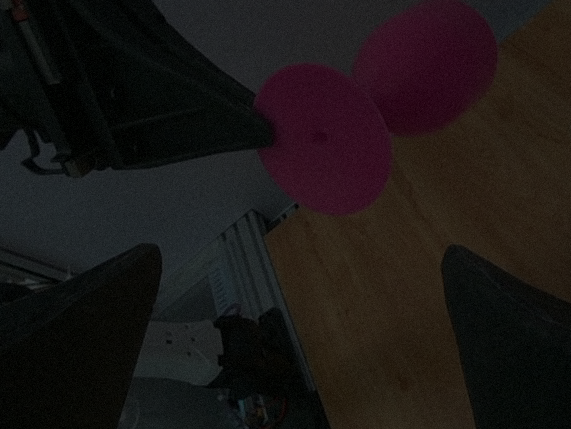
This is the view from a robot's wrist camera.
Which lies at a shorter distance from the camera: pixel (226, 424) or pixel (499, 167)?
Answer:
pixel (499, 167)
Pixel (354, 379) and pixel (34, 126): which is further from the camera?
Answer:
pixel (354, 379)
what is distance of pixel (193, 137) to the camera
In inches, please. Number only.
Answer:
9.7
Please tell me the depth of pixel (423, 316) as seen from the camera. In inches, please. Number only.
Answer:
24.1
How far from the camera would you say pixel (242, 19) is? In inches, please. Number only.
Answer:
25.4
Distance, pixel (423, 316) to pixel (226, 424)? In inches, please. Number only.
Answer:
13.6
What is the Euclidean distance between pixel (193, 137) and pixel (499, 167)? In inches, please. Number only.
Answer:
19.8
